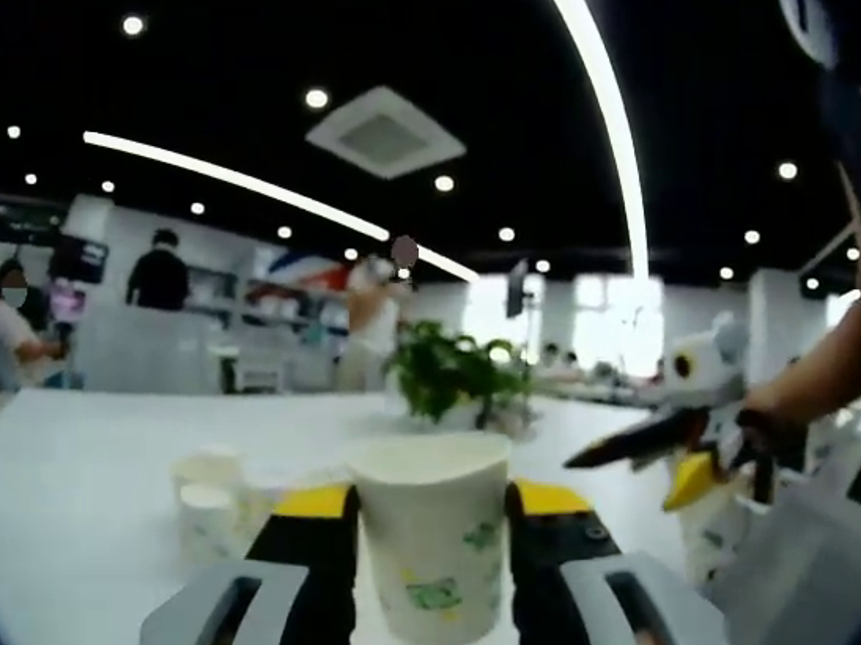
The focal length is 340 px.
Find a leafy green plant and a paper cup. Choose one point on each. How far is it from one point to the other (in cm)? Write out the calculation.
Leafy green plant: pixel (444, 372), depth ≈ 76.3 cm
Paper cup: pixel (430, 490), depth ≈ 8.8 cm
Difference across the image ≈ 5.6 cm
Depth difference = 76.3 − 8.8 = 67.5 cm
Straight-line distance = √(difference across the image² + depth difference²) = √(5.6² + 67.5²) = 67.7 cm
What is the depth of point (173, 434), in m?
0.522
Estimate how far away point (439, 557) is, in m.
0.089
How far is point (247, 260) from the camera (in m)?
4.809
